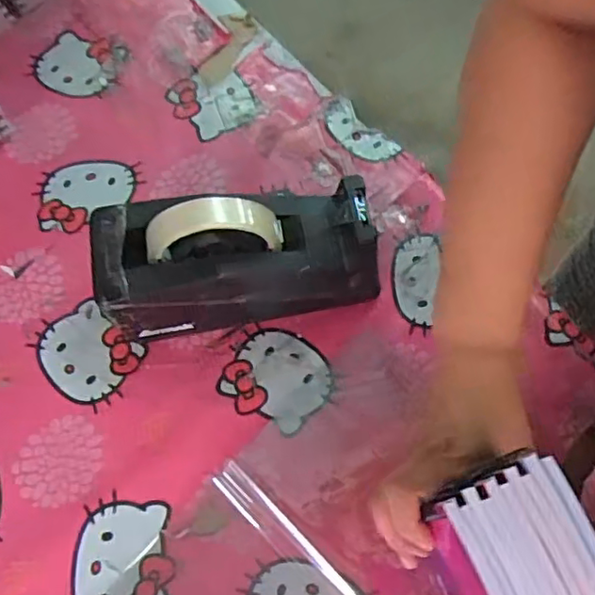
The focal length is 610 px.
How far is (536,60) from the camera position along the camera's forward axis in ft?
1.06

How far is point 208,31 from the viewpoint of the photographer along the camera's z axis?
23.17 inches

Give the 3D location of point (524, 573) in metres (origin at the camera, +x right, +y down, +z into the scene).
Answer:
(0.114, 0.139, 0.308)

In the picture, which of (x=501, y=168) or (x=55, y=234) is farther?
(x=55, y=234)

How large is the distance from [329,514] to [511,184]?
0.26 metres

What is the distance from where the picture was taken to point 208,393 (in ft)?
1.55

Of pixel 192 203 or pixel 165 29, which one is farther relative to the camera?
pixel 165 29

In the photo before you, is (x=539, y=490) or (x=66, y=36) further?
(x=66, y=36)

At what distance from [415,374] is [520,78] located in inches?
8.93

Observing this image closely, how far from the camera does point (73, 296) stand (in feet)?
1.65

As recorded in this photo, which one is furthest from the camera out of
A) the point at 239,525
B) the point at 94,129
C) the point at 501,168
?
the point at 94,129

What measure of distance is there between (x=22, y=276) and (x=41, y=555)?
0.724ft

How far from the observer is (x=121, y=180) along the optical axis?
21.38 inches

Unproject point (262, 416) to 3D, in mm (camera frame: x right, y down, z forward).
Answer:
(-27, 90, 465)

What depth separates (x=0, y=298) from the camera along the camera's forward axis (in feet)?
1.66

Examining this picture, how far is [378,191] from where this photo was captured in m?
0.53

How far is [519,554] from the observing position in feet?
1.02

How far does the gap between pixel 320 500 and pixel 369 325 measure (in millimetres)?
139

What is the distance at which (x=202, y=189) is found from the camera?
0.54 m

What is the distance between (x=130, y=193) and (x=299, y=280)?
0.644ft

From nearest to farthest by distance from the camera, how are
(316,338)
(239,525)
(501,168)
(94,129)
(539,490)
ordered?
(539,490) → (501,168) → (239,525) → (316,338) → (94,129)

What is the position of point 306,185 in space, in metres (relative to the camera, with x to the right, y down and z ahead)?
(0.008, -0.098, 0.536)

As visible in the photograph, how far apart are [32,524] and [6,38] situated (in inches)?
17.47
